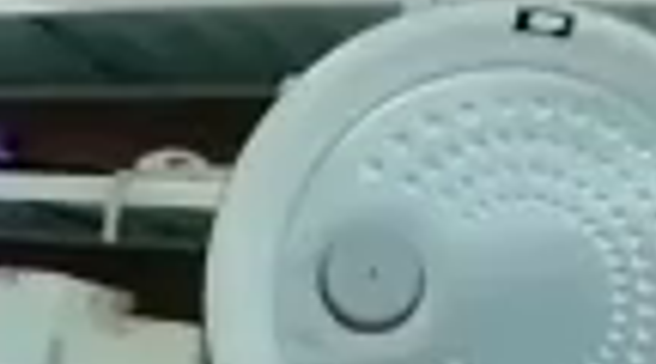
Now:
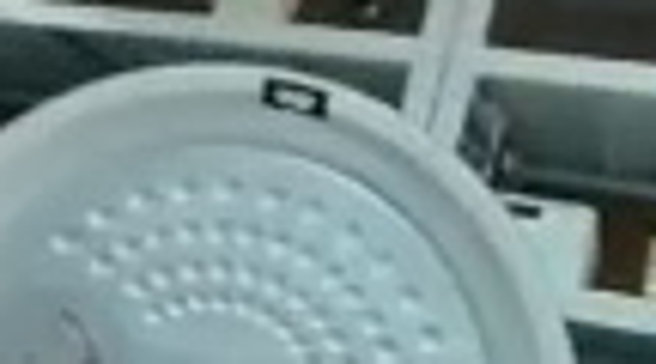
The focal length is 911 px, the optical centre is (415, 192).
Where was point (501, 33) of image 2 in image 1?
out of view
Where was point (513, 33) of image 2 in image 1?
out of view
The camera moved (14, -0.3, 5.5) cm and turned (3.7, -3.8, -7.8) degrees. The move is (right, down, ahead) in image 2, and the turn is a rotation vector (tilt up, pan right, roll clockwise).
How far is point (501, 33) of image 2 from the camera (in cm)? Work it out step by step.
Same point in image 1: out of view, so can't triangulate
Depth by eye ≈ 232.8 cm
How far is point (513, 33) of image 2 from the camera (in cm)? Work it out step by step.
Same point in image 1: out of view, so can't triangulate
Depth by eye ≈ 232.0 cm
